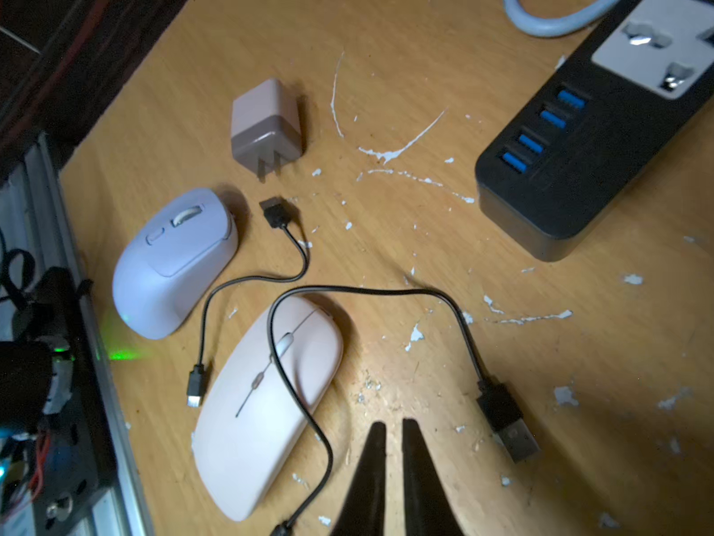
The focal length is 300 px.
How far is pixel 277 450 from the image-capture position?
0.148 m

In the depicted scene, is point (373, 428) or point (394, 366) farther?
point (394, 366)

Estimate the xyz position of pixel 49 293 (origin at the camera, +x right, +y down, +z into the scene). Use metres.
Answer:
(-0.261, 0.020, 0.286)

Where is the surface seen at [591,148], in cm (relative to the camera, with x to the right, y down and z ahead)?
(8.9, -4.2, 10.4)

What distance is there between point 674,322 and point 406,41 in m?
0.200

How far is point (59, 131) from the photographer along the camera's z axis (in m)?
0.421

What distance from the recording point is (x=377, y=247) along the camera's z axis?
16.9 centimetres

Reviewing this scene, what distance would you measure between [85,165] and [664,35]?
1.560 ft

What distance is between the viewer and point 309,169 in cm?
20.5

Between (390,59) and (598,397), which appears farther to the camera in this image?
(390,59)

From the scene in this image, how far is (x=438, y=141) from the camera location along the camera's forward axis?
0.542 ft

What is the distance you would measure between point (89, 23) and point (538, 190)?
508 mm

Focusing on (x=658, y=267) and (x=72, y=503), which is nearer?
(x=658, y=267)

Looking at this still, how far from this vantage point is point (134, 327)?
0.732ft

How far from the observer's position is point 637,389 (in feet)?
0.344

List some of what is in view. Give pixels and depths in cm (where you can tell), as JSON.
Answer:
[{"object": "pink mouse", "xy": [267, 408], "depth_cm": 15.1}, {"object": "shorter black cable", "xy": [205, 320]}, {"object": "lavender mouse", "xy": [175, 264], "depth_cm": 20.1}]

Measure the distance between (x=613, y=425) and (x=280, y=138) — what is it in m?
0.216

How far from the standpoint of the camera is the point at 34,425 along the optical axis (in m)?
0.238
